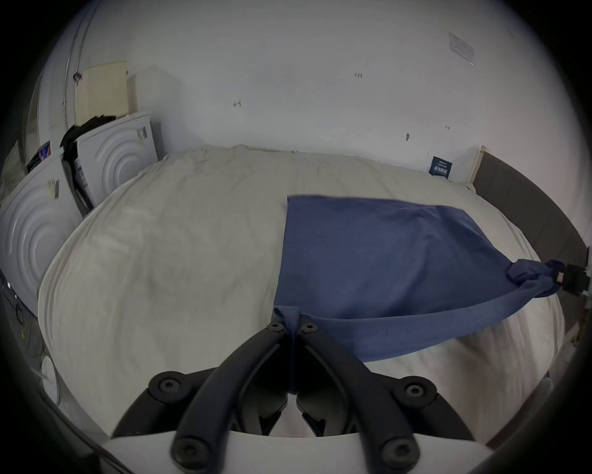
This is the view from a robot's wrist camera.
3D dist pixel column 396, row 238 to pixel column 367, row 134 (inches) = 31.0
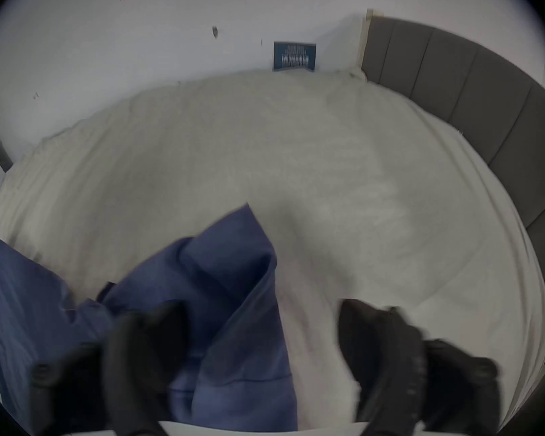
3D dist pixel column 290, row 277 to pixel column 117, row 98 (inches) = 37.7
